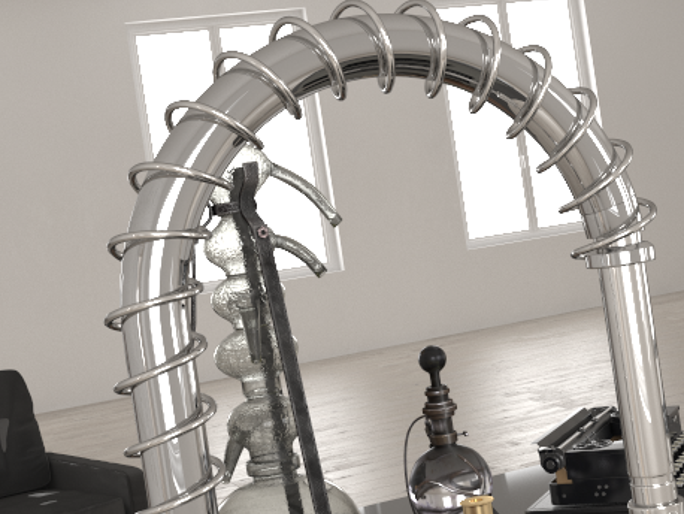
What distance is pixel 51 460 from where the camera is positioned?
214 inches

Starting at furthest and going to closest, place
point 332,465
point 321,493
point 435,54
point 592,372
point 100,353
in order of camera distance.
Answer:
point 100,353 → point 592,372 → point 332,465 → point 321,493 → point 435,54

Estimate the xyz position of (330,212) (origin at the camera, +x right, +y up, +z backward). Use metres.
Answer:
(-0.01, 0.06, -1.71)

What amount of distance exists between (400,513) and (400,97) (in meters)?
11.3

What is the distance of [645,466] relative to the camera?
0.43 m

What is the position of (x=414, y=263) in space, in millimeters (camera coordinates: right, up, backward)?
(736, -67, -13332)

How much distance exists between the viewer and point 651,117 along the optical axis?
1425cm

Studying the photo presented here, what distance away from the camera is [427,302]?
13.4 meters

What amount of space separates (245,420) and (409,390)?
8323mm

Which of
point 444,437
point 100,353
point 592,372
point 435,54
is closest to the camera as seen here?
point 435,54

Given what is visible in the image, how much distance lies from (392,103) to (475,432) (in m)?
6.09

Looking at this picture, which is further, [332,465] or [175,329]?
[332,465]

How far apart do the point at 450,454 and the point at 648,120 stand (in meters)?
12.9

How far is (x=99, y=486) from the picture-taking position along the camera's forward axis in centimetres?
505

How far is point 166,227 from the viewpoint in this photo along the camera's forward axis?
376mm

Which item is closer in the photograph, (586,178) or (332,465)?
(586,178)

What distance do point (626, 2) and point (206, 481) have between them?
14.4 metres

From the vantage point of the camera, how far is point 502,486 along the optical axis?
2303 millimetres

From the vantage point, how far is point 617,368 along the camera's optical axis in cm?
43

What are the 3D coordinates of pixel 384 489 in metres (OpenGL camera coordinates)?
(0.21, -1.16, -6.61)

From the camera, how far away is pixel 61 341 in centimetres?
1221

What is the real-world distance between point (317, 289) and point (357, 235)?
0.68m

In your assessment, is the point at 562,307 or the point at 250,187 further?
the point at 562,307
